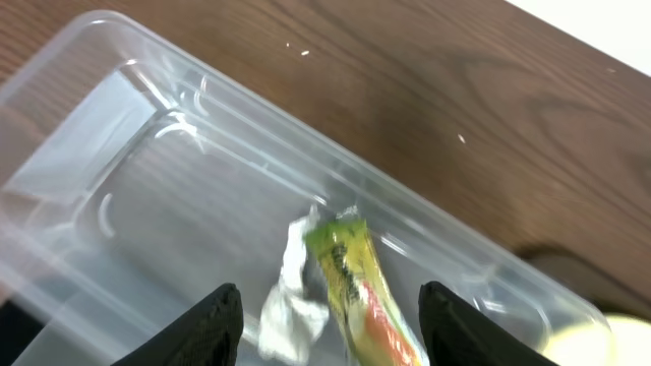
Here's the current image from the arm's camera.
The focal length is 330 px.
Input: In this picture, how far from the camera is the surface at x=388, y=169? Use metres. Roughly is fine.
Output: 0.28 m
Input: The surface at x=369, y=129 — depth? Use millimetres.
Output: 286 mm
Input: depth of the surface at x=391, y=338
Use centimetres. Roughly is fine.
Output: 22 cm
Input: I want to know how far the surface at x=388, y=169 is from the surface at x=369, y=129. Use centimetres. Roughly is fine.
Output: 4 cm
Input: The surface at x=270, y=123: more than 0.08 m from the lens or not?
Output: yes
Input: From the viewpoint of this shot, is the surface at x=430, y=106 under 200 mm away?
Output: no
